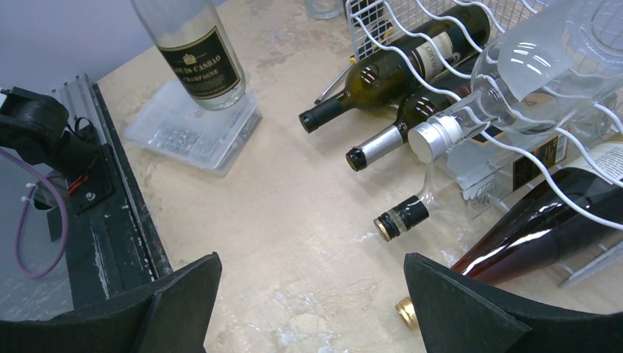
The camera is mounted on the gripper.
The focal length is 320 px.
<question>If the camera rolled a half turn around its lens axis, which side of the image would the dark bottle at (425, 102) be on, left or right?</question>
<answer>left</answer>
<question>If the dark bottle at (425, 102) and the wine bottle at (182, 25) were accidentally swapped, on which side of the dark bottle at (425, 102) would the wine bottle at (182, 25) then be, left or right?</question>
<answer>right</answer>
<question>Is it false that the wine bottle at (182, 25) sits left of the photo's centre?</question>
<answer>no</answer>
